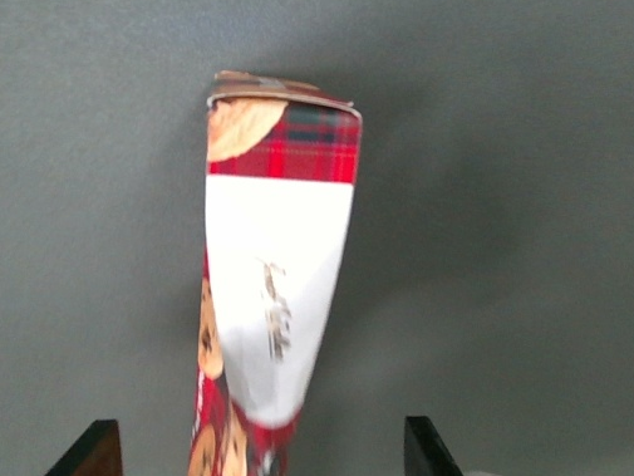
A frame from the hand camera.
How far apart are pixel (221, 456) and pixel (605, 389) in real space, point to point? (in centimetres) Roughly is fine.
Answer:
22 cm.
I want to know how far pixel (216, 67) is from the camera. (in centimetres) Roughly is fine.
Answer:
20 cm.
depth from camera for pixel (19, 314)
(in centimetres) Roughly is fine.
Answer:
22 cm.
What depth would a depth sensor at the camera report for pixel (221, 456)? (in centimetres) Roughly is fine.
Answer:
17 cm.
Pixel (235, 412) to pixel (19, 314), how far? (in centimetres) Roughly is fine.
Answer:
14 cm.
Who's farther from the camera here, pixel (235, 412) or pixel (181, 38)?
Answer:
Pixel (181, 38).
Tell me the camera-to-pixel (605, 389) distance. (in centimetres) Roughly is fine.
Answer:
27 cm.
